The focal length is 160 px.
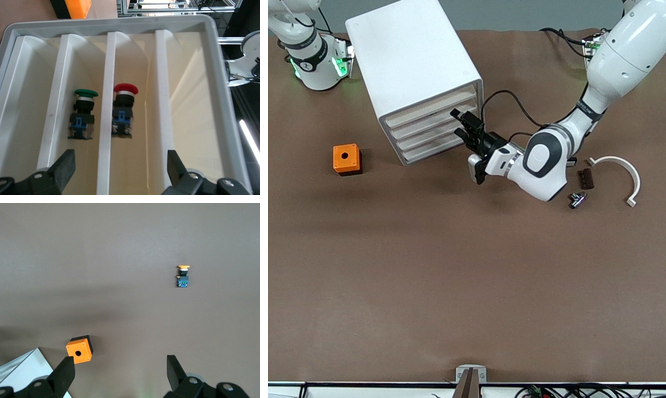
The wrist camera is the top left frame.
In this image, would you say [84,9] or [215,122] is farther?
[84,9]

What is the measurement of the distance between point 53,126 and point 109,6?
90.7 cm

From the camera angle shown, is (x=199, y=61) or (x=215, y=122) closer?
(x=215, y=122)

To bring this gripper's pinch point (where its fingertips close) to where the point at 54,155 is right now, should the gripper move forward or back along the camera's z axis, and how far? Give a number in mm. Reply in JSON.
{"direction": "forward", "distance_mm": 21}

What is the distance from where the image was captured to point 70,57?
0.740 feet

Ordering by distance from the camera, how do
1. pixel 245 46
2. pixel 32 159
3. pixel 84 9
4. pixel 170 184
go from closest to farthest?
pixel 170 184 → pixel 32 159 → pixel 84 9 → pixel 245 46

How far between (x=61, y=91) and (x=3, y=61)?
92mm

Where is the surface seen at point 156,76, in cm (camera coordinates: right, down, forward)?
(3.2, -2.9, 19.6)

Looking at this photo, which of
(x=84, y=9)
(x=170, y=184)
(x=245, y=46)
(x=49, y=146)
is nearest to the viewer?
(x=170, y=184)

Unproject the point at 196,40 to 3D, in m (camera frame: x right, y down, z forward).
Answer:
(0.095, -0.085, 0.226)

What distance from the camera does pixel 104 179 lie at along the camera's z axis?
0.162 meters

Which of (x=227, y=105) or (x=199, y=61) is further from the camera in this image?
(x=199, y=61)

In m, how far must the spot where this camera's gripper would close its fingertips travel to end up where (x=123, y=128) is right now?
0.060

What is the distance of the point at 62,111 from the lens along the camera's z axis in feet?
0.674

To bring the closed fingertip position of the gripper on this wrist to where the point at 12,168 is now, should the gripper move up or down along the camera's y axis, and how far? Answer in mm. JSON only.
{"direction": "down", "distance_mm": 27}

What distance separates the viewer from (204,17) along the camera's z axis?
0.684 feet

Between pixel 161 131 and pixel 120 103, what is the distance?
0.282ft

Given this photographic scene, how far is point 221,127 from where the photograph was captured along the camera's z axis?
167 mm

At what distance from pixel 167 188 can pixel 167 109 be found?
10.0 centimetres

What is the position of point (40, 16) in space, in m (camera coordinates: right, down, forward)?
(-0.174, -0.160, 0.301)

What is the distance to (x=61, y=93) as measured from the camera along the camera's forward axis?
197 mm

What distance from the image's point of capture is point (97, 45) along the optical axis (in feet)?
0.823

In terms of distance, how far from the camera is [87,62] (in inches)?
11.21

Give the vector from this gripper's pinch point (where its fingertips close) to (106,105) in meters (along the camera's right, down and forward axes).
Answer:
(-0.019, -0.055, 0.026)

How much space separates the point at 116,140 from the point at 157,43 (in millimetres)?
172

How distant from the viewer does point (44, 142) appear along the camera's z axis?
174 mm

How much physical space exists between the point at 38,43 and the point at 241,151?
0.982 ft
